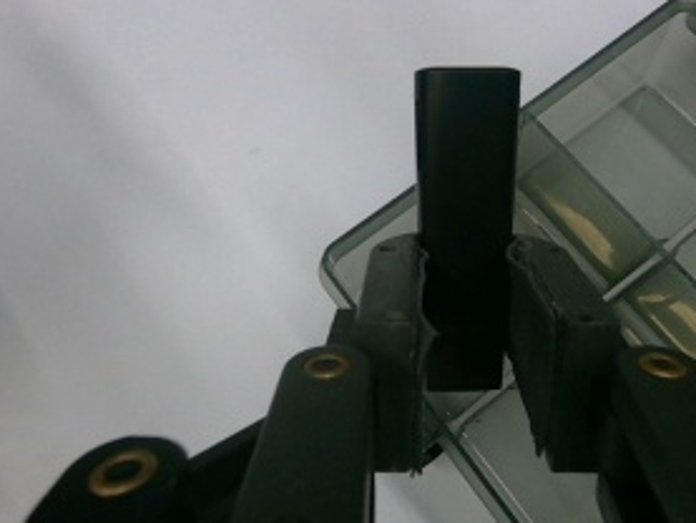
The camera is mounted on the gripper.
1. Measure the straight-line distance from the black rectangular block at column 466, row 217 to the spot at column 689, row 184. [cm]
Around 11.5 cm.
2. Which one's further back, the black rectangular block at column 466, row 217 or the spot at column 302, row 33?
The spot at column 302, row 33.
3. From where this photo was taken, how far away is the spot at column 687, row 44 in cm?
Around 16.4 cm.
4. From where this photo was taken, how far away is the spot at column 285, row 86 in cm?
Around 19.7 cm.
